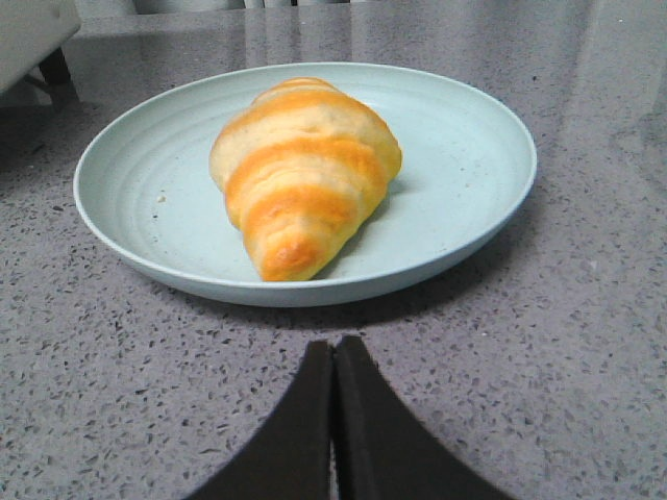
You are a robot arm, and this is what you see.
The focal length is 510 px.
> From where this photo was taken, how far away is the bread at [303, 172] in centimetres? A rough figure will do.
Roughly 19 centimetres from the viewpoint.
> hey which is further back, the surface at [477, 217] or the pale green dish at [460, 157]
My answer is the pale green dish at [460, 157].
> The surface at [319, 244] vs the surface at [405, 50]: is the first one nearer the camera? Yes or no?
yes
